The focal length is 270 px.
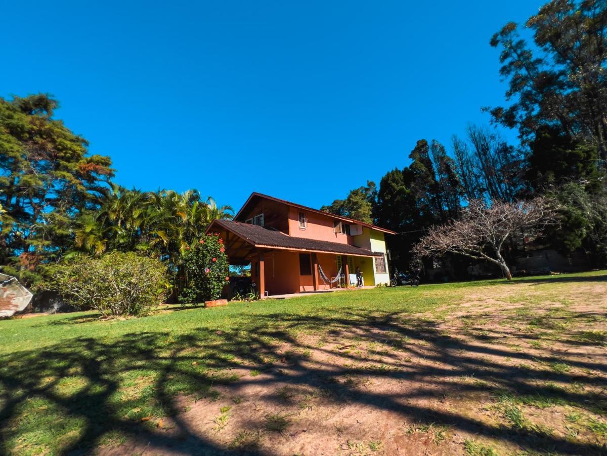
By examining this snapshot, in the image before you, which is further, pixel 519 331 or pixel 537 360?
pixel 519 331

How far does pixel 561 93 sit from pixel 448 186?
10108 mm

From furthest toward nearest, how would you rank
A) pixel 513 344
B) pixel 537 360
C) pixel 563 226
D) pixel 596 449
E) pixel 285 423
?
pixel 563 226 → pixel 513 344 → pixel 537 360 → pixel 285 423 → pixel 596 449

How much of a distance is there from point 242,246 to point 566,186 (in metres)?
19.4

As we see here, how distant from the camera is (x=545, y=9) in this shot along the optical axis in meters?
17.4

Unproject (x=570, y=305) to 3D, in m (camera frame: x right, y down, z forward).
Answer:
(4.95, 1.44, 5.02)

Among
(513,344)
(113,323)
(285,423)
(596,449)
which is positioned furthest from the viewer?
(113,323)

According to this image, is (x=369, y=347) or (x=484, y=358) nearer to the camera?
(x=484, y=358)

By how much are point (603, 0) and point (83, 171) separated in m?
34.0

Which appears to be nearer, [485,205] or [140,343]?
[140,343]

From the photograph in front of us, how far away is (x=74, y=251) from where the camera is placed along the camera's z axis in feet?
51.8

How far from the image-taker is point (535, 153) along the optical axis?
20750 millimetres

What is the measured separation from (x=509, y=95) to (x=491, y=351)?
1006 inches

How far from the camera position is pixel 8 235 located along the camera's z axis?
17.6 metres

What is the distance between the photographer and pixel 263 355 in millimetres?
3447

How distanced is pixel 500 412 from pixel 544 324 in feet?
9.52

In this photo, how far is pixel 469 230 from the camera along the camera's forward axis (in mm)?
15289

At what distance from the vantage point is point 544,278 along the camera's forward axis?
12953 millimetres

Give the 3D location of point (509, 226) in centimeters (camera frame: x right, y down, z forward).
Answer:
(1114, -10, 1463)

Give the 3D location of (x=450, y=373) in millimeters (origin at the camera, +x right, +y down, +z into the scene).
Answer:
(1350, 1336, 2488)

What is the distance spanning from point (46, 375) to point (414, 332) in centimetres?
483

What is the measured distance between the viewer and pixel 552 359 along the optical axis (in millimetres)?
2578

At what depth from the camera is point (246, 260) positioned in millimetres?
17047
